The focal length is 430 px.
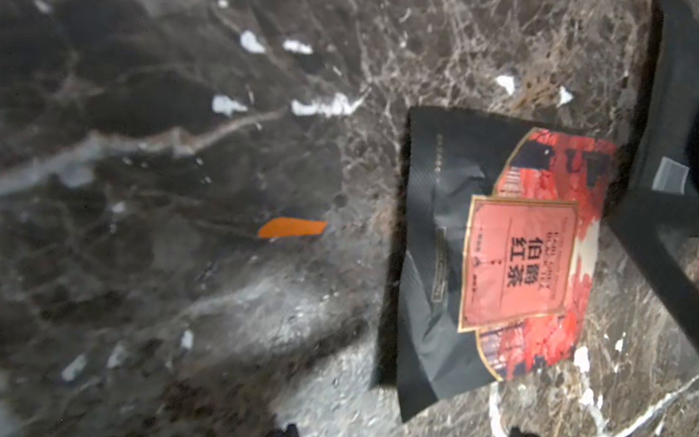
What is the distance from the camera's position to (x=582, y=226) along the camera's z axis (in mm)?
145

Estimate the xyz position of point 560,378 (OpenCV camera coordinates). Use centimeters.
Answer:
(8.3, 5.8, 15.8)

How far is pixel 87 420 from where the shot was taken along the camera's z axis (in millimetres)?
88

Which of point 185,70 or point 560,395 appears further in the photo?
point 560,395

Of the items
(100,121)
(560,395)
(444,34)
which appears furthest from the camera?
(560,395)

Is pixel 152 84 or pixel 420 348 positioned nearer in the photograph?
pixel 152 84

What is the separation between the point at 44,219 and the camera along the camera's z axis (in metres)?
0.080

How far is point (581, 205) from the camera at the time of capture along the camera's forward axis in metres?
0.142

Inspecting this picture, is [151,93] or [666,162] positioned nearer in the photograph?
[151,93]

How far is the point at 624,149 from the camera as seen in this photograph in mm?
152

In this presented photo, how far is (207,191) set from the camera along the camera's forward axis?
90mm

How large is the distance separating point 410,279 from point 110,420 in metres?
0.070

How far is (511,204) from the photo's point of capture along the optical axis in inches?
4.94

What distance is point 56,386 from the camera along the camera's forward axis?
85mm

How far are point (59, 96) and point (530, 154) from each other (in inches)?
4.48

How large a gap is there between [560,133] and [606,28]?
42mm

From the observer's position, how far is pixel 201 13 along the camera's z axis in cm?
8.5

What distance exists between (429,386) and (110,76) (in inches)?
4.11

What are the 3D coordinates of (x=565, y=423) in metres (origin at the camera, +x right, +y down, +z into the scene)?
(0.089, 0.078, 0.164)

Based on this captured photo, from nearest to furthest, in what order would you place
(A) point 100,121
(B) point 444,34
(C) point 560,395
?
(A) point 100,121
(B) point 444,34
(C) point 560,395

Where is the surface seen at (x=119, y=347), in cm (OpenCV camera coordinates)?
(-4.2, 2.3, 8.9)

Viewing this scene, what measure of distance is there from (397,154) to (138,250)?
59 millimetres
